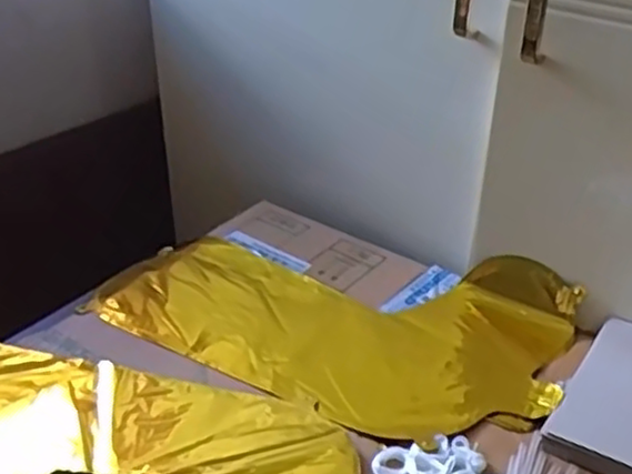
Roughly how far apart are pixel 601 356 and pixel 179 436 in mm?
343

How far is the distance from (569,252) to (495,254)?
2.59 inches

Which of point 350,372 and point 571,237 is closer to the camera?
point 350,372

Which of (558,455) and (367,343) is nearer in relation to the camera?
(558,455)

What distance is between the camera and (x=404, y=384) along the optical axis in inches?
23.78

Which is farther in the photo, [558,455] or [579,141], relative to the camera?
[579,141]

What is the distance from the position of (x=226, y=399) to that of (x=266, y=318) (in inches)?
4.29

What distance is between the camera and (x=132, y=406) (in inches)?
22.58

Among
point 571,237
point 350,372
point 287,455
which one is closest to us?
point 287,455

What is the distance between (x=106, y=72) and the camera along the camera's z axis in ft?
3.976

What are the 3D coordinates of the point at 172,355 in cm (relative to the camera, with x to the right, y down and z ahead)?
(-11.5, 9.6, 62.6)

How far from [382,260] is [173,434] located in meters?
0.287

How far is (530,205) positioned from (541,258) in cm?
5.0

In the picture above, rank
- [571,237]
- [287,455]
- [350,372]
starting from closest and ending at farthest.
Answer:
[287,455]
[350,372]
[571,237]

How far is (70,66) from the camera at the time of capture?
1.151 meters

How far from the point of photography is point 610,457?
21.11 inches

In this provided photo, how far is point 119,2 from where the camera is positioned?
3.717 feet

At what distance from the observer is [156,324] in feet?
2.215

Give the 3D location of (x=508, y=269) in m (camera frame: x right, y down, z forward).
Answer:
(0.183, 0.031, 0.718)

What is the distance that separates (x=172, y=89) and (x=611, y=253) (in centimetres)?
62.5

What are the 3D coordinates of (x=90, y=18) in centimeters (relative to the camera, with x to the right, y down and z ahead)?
(-31.6, -30.8, 111.0)

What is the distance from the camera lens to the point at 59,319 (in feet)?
2.287

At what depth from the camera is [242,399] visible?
0.583 m
